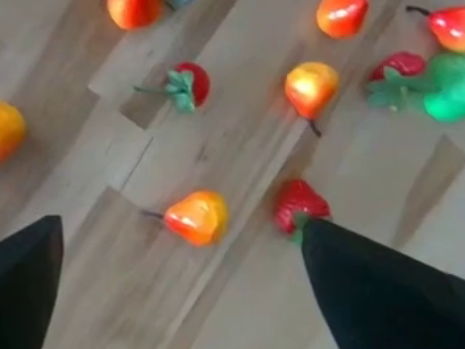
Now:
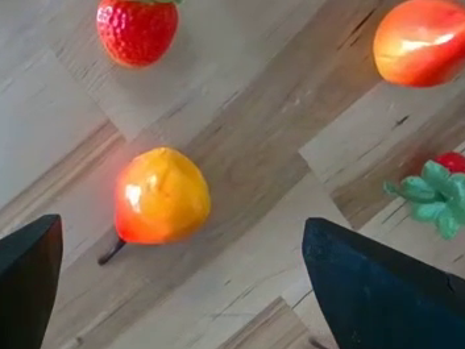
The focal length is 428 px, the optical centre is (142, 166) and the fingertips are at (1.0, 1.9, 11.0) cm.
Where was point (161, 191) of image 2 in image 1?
out of view
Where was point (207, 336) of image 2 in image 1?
[66, 224]
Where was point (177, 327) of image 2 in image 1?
[42, 222]
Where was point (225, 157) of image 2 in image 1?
[39, 101]
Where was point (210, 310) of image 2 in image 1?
[62, 205]
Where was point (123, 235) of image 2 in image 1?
out of view
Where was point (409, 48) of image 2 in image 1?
[119, 4]
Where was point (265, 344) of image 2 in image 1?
[110, 221]
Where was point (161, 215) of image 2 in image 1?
out of view
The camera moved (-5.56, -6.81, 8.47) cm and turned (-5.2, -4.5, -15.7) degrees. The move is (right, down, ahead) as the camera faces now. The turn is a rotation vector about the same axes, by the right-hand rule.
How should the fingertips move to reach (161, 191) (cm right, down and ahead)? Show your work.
Match in image 1: out of view, so can't triangulate
Estimated depth: about 13.1 cm
Right of the camera = (x - centre x) * depth / focal length = (161 - 142) * 13.1 / 428 = 0.6 cm
Down from the camera = (y - centre y) * depth / focal length = (191 - 166) * 13.1 / 428 = 0.8 cm
Offset = (right, down, depth) - fingertips = (0.6, 0.8, 13.1) - (1.0, 1.9, 11.0) = (-0.4, -1.1, 2.1) cm
Between the fingers? no
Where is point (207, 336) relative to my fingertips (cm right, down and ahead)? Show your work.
Match in image 1: (66, 224)
Lens distortion: small
Corrected for the turn = (66, 224) rotated by (5.2, 4.5, 15.7) degrees = (93, 167)
Parallax in y = 167 - 336 = -169 px
Pixels from centre = 167 - 166 = 1 px
Depth = (focal length * move down - pixels from centre * move ahead) / parallax = (428 * (-6.81) - 1 * 8.47) / (-169) = (-2914.68 - 8.47) / (-169) = -2923.15 / (-169) = 17.3 cm
Right of the camera = (x - centre x) * depth / focal length = (207 - 142) * 17.3 / 428 = 2.6 cm
Down from the camera = (y - centre y) * depth / focal length = (336 - 166) * 17.3 / 428 = 6.9 cm
Offset = (right, down, depth) - fingertips = (2.6, 6.9, 17.3) - (1.0, 1.9, 11.0) = (1.6, 5.0, 6.3) cm
Between the fingers? no
